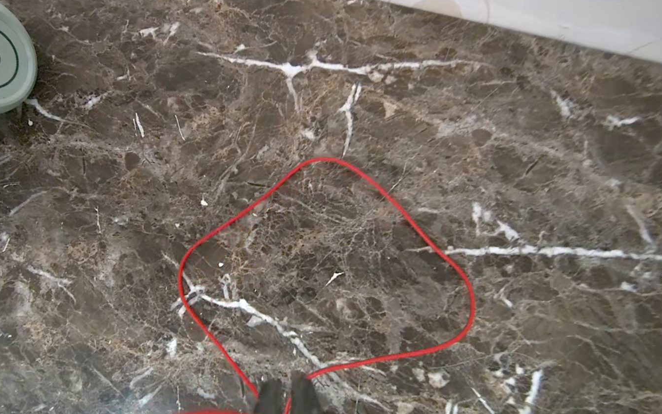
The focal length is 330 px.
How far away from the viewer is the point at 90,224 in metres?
0.29

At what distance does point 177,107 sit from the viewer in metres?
0.32

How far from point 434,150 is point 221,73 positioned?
21.9cm

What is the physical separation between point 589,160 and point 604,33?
11.3 centimetres

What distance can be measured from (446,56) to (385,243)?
0.18 metres

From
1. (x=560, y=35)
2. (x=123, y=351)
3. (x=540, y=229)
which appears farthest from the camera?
(x=560, y=35)

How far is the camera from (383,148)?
31.9cm

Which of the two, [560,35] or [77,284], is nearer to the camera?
[77,284]

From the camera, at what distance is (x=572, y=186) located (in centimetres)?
32.0

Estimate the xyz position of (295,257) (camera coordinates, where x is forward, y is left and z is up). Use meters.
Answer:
(0.295, 0.033, -0.042)

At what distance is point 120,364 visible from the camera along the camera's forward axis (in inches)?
10.55

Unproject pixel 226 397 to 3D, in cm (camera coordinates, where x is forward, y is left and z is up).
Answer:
(26.8, 8.8, -14.9)

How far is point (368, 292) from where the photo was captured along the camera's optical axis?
29.2 centimetres

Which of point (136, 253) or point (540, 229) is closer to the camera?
point (136, 253)

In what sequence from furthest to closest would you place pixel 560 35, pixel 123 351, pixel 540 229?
1. pixel 560 35
2. pixel 540 229
3. pixel 123 351

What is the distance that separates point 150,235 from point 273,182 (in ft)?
0.41

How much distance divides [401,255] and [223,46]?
0.857 feet

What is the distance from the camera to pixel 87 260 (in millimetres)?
283

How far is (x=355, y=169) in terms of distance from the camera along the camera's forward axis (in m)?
0.31

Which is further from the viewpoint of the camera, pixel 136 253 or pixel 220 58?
pixel 220 58

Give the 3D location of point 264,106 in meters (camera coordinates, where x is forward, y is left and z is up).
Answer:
(0.322, 0.066, 0.092)

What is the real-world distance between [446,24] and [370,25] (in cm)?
7.3

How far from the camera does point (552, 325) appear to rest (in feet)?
0.97
